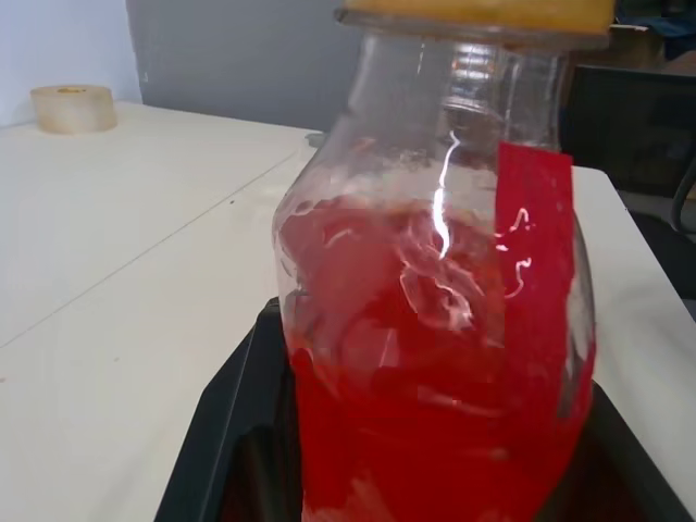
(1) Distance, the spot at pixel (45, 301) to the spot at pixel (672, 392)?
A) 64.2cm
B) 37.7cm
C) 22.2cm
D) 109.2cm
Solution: B) 37.7cm
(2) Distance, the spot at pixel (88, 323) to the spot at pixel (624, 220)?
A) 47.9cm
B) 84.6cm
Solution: A) 47.9cm
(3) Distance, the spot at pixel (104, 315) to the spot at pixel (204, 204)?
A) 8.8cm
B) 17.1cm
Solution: B) 17.1cm
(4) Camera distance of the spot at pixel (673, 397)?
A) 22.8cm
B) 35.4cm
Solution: A) 22.8cm
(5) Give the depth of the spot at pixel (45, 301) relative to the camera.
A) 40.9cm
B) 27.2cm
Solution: B) 27.2cm
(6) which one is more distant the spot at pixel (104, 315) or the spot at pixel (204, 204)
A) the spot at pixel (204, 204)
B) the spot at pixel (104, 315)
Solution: A) the spot at pixel (204, 204)
